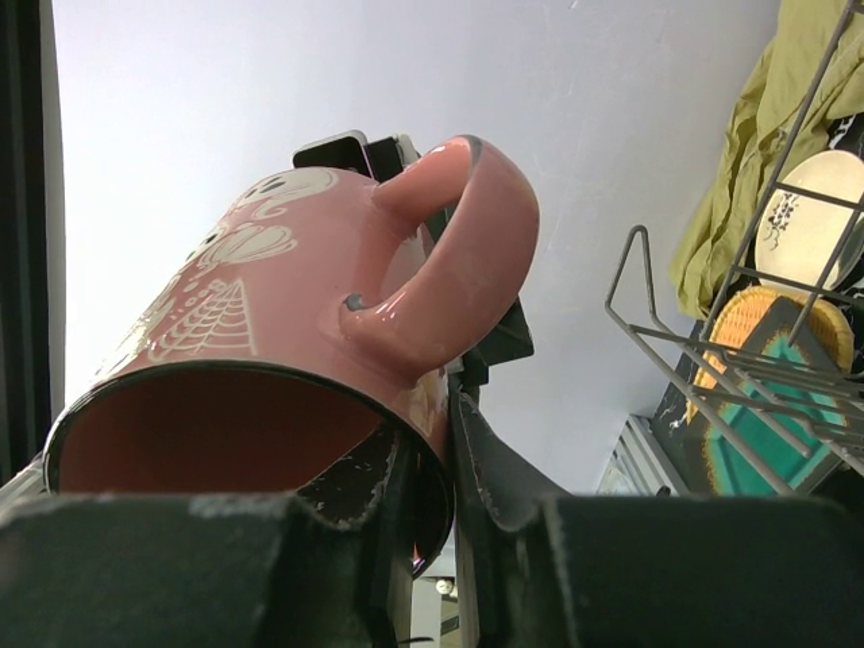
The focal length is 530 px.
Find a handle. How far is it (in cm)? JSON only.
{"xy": [469, 280], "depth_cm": 9.9}
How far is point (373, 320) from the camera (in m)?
0.10
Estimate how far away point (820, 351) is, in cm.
43.0
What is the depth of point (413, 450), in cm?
10.7
